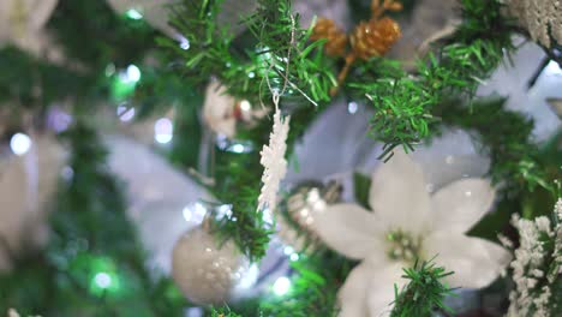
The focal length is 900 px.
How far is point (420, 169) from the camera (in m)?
0.704
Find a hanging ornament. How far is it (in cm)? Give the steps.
Location: (274, 161)
Edges: (264, 209), (277, 96)
Size in the image = sqrt((277 - 264)**2 + (209 - 96)**2) = 114 px
True size ~ 8.0 cm
Distance = focal length * true size / size in the image = 900 * 8.0 / 114 = 63.2 cm
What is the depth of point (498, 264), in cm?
68.7
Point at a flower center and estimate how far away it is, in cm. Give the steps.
Location: (404, 246)
Edges: (387, 238), (420, 255)
Size in the image = sqrt((420 - 387)**2 + (255 - 238)**2) = 37 px
True size ~ 3.0 cm
Distance = focal length * true size / size in the image = 900 * 3.0 / 37 = 73.0 cm
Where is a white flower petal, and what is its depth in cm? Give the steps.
Location: (467, 258)
Edges: (424, 244), (502, 269)
Size in the image = sqrt((502 - 424)**2 + (269 - 244)**2) = 82 px
True size ~ 6.3 cm
Distance = focal length * true size / size in the image = 900 * 6.3 / 82 = 69.1 cm
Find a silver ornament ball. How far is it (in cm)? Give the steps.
Location: (207, 267)
Edges: (180, 237), (229, 294)
Size in the image = sqrt((229 - 180)**2 + (294 - 237)**2) = 75 px
True size ~ 6.1 cm
Distance = focal length * true size / size in the image = 900 * 6.1 / 75 = 73.2 cm
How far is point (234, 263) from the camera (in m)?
0.716
